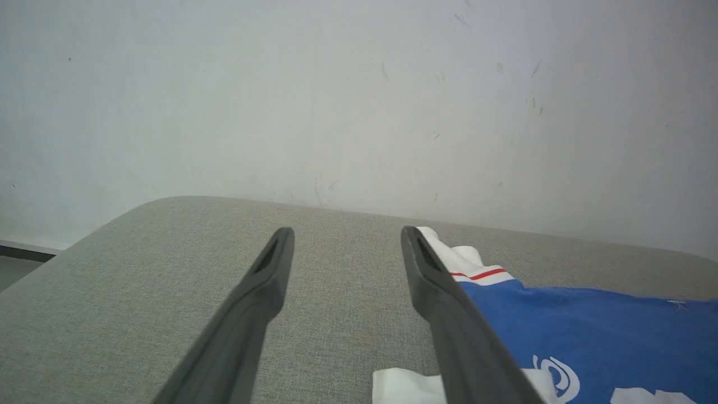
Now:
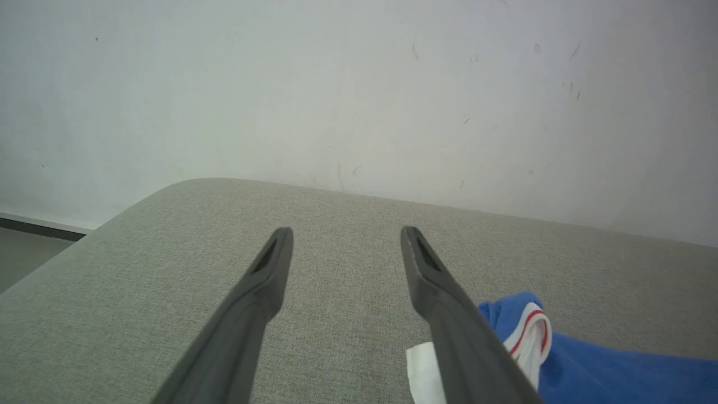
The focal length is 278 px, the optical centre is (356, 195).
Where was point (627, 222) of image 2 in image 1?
[595, 230]
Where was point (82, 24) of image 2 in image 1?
[55, 44]
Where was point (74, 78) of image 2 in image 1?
[47, 97]
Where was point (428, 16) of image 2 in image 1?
[396, 37]
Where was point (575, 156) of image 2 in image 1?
[542, 168]
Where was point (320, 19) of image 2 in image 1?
[292, 40]
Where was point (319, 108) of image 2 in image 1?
[294, 125]
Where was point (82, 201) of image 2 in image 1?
[53, 221]
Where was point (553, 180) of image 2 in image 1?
[523, 192]
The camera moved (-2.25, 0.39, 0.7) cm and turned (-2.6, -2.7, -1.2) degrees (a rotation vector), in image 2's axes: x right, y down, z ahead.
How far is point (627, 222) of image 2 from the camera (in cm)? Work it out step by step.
Same point in image 1: (595, 230)
Lens distortion: too large to triangulate
Estimated depth ≈ 57.5 cm
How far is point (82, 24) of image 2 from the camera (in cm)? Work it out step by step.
Same point in image 1: (55, 44)
Lens distortion: too large to triangulate
Estimated depth ≈ 53.5 cm
